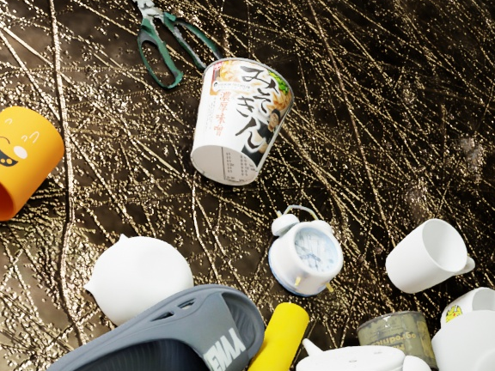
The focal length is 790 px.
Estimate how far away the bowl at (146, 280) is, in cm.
86.6
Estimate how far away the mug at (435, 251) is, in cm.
110.4
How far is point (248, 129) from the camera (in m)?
0.944
